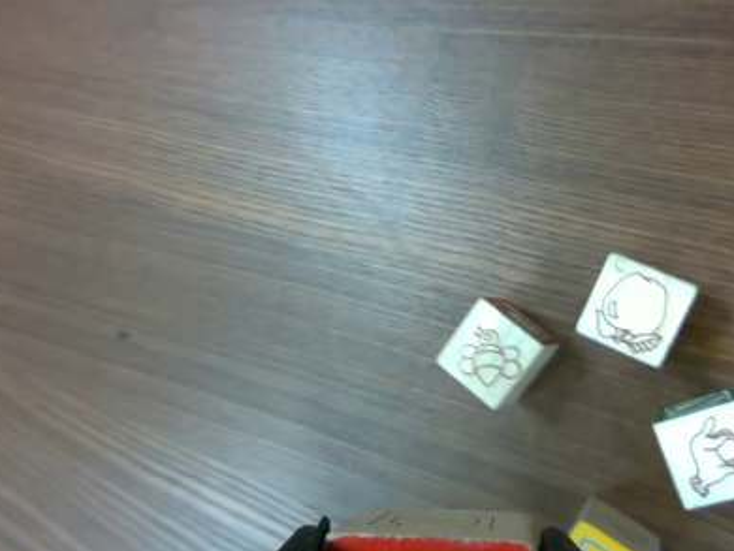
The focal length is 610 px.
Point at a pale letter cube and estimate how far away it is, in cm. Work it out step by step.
Location: (708, 437)
Edge pixels: (695, 402), (732, 499)
Apparent size = sqrt((732 - 695)^2 + (499 - 402)^2) = 104 px
Real size: about 3.2 cm
Distance from the camera = focal length * real size / apparent size = 610 * 3.2 / 104 = 18.8 cm
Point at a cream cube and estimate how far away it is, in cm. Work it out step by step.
Location: (499, 350)
Edge pixels: (461, 325), (531, 378)
Apparent size = sqrt((531 - 461)^2 + (378 - 325)^2) = 88 px
Real size: about 3.2 cm
Distance from the camera = focal length * real size / apparent size = 610 * 3.2 / 88 = 22.2 cm
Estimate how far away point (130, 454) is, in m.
0.334
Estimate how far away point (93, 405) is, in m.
0.344
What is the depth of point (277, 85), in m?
0.287
